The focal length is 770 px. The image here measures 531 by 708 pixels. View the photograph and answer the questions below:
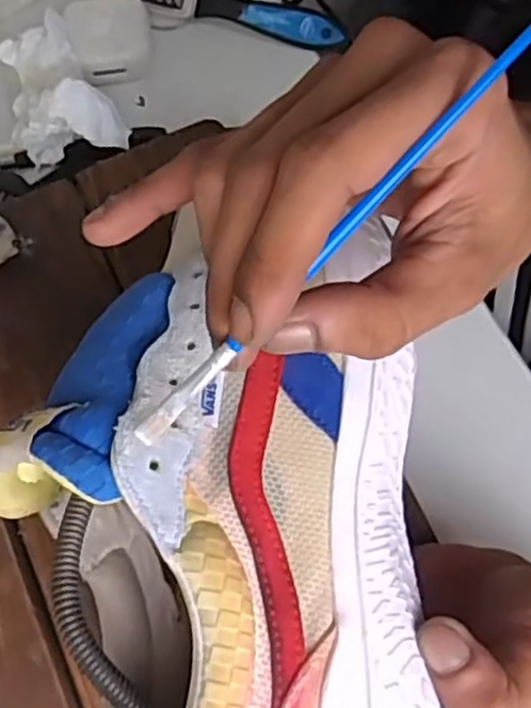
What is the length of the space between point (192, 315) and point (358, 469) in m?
0.080

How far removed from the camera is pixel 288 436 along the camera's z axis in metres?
0.265

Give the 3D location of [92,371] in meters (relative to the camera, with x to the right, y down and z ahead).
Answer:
(-0.059, 0.006, 0.260)

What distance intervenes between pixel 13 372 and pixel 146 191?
0.586ft

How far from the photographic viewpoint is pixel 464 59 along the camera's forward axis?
194 mm

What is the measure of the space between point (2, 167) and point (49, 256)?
0.293 feet

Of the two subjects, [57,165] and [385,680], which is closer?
[385,680]

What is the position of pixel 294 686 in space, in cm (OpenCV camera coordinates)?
(0.9, 10.1, 23.4)

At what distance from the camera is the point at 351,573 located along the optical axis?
25.4 cm

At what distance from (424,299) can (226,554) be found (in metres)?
0.097

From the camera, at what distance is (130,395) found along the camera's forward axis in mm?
248

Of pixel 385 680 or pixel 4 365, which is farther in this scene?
pixel 4 365

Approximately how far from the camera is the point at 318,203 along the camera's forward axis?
18.8 centimetres

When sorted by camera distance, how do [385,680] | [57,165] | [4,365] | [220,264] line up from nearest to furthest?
[220,264] → [385,680] → [4,365] → [57,165]

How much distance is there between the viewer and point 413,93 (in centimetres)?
19.3

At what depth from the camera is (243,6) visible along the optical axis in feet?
1.571

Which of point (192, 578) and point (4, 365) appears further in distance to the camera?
point (4, 365)

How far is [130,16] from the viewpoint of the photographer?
1.531 feet

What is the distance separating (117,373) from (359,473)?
90 mm

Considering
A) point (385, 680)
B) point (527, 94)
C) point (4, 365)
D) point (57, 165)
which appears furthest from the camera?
point (527, 94)

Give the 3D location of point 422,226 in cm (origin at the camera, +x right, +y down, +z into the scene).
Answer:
(4.5, -3.7, 22.6)

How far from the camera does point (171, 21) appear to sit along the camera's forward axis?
48.2 centimetres

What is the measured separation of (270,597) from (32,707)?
0.169 m
